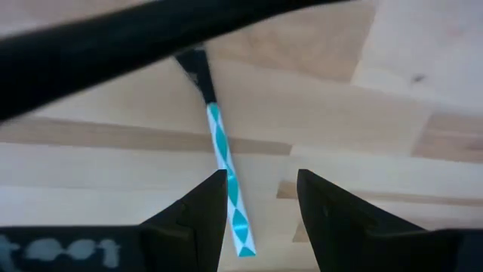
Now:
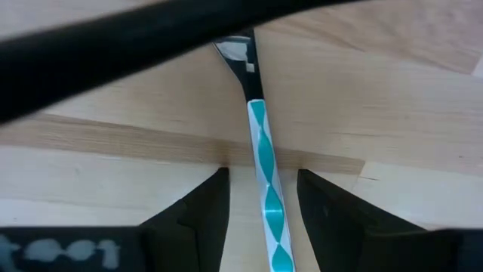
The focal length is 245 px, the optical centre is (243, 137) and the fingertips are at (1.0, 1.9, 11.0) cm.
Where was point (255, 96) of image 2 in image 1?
[211, 99]
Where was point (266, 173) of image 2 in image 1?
[223, 157]
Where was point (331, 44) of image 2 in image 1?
[258, 67]
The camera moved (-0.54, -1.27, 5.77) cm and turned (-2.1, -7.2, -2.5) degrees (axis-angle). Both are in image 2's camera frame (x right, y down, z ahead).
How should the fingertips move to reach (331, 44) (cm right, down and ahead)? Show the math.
Match in image 1: (258, 67)
Lens distortion: small
Without the rotation = (258, 67) rotated by (2.1, 7.2, 2.5) degrees = (293, 57)
Disparity in x = 293 - 331 = -38 px
Pixels from centre = 293 - 243 = 50 px
Depth = (focal length * move right - pixels from centre * move ahead) / disparity = (245 * (-0.54) - 50 * 5.77) / (-38) = (-132.3 - 288.5) / (-38) = -420.8 / (-38) = 11.1 cm
Right of the camera = (x - centre x) * depth / focal length = (331 - 243) * 11.1 / 245 = 4.0 cm
Down from the camera = (y - centre y) * depth / focal length = (44 - 137) * 11.1 / 245 = -4.2 cm
From the fingertips = (right, down, depth) - fingertips = (4.0, -4.2, 11.1) - (1.0, 1.9, 11.0) = (3.0, -6.1, 0.1) cm
Between the fingers? no
